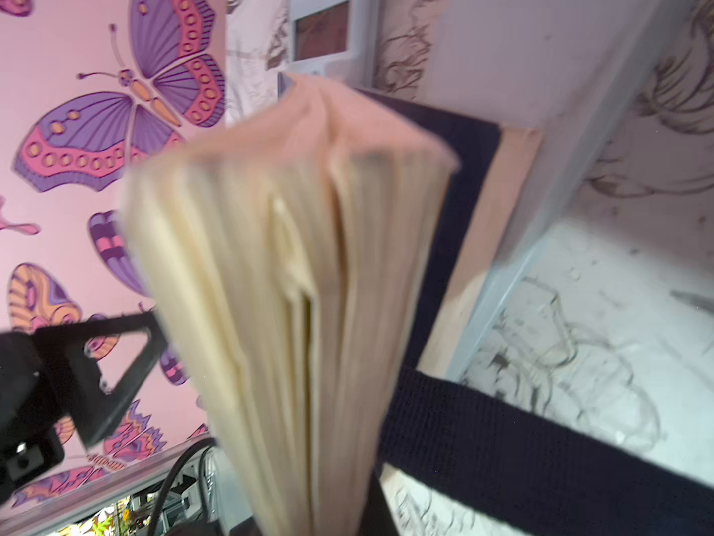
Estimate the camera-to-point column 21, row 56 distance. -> Depth: 28.5 cm.
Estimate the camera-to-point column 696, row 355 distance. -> Depth: 11.3 cm.
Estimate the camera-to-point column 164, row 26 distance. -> Depth: 34.7 cm.
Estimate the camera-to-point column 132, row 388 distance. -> Depth: 16.8 cm.
